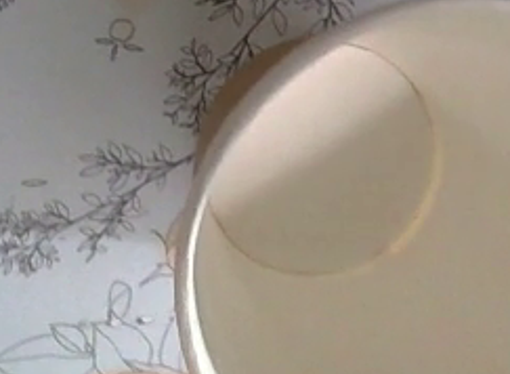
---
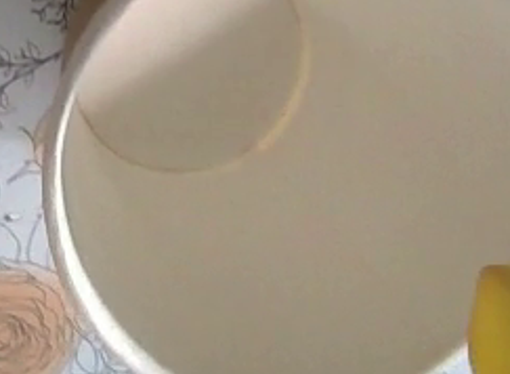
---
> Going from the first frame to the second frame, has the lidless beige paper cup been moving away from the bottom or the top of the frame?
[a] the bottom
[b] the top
[a] the bottom
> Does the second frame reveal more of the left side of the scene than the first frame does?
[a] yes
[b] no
[b] no
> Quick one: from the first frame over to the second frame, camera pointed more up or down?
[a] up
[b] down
[b] down
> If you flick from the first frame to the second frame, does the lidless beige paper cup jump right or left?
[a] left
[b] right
[a] left
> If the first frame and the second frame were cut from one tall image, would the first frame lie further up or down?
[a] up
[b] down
[a] up
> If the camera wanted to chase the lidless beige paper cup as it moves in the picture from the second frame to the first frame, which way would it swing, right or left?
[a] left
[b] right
[b] right
